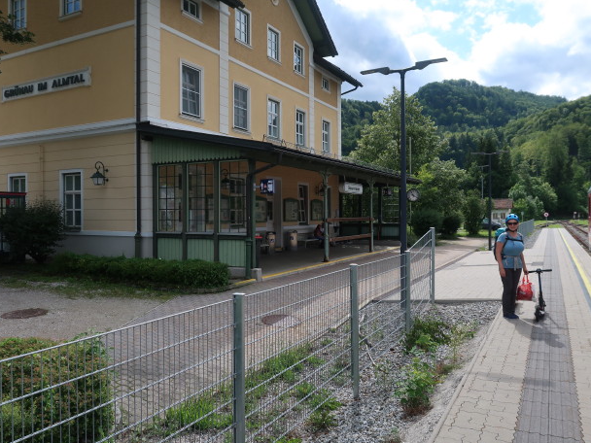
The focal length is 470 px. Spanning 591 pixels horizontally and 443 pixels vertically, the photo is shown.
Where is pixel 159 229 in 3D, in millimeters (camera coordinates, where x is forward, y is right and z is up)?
(13363, -3847, -232)

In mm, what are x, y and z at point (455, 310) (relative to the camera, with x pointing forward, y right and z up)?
(9107, 3096, -1720)

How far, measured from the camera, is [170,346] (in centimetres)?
281

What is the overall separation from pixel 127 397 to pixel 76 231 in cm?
1325

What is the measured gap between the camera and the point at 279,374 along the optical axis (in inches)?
149

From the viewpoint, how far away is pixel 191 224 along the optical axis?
13.0 meters

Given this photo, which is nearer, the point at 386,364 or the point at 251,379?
the point at 251,379

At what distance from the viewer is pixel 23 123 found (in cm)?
1605

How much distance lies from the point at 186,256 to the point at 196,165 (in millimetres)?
2500

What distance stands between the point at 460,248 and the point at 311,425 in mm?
23353

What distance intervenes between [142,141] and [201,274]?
4770 millimetres

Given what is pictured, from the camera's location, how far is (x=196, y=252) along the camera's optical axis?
12677mm

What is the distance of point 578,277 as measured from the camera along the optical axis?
1270 centimetres

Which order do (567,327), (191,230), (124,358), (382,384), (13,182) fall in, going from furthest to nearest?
1. (13,182)
2. (191,230)
3. (567,327)
4. (382,384)
5. (124,358)

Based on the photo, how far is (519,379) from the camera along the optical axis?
4.94 m

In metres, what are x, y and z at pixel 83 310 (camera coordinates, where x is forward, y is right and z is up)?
(8.87, -3.99, -1.67)

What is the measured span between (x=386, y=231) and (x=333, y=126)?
6833 mm

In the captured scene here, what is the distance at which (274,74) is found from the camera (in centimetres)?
1916

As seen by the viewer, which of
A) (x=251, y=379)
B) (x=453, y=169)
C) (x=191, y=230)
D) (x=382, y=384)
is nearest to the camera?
(x=251, y=379)

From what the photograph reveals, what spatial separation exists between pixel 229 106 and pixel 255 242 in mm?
6394

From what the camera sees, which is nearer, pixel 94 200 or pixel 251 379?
pixel 251 379

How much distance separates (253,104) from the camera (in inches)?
700

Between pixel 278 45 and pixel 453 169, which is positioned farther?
pixel 453 169
